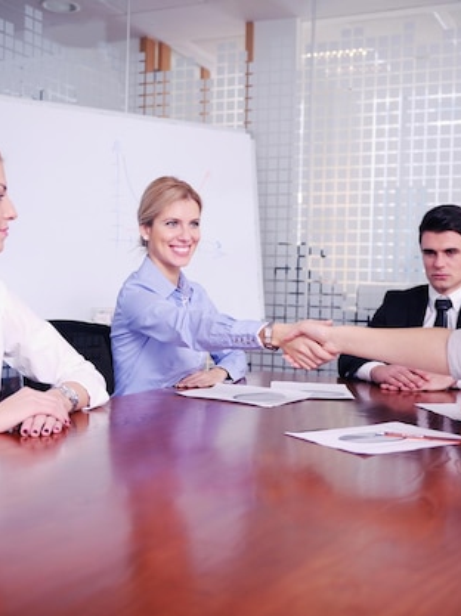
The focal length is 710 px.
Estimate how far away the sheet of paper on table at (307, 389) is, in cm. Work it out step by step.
Edge pixels: (271, 389), (351, 392)
Physical size ~ 26.9 cm
Apparent size = sqrt((351 - 271)**2 + (392 - 389)**2) = 80 px
Depth = focal length * physical size / apparent size = 710 * 26.9 / 80 = 238.7 cm
